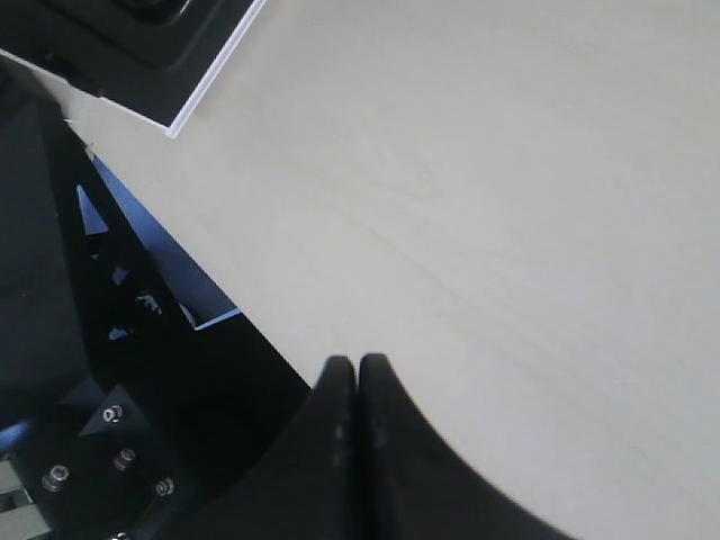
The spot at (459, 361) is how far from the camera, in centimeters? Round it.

28 cm

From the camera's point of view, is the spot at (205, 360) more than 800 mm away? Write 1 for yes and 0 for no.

0

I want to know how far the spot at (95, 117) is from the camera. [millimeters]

412 mm

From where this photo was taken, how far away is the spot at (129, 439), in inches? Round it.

11 in

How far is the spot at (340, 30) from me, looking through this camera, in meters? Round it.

0.34 m

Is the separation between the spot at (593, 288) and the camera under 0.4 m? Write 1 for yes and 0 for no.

1

